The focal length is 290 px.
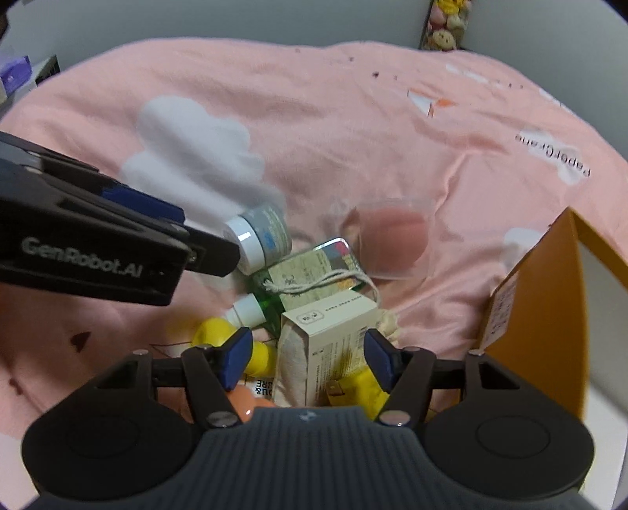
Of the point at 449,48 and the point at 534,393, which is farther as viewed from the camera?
the point at 449,48

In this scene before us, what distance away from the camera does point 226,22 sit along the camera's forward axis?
2.860 feet

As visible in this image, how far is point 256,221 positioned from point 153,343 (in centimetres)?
10.0

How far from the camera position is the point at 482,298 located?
8.73 inches

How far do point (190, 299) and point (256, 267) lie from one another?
49 millimetres

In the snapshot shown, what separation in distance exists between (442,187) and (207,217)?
0.223 meters

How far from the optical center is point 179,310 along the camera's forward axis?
0.171 m

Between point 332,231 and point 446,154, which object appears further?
point 446,154

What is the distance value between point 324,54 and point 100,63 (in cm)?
44.5

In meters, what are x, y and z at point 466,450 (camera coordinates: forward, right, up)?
(0.043, 0.031, -0.037)

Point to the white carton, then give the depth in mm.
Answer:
[330,337], 161 mm

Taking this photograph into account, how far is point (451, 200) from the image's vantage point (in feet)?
0.852

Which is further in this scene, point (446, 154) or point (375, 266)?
point (446, 154)

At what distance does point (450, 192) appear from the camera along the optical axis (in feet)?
0.879

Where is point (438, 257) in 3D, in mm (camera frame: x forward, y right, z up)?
(233, 110, 6)

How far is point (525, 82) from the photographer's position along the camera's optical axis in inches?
27.45

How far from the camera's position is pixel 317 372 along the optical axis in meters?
0.163

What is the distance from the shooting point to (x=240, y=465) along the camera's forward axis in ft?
0.138
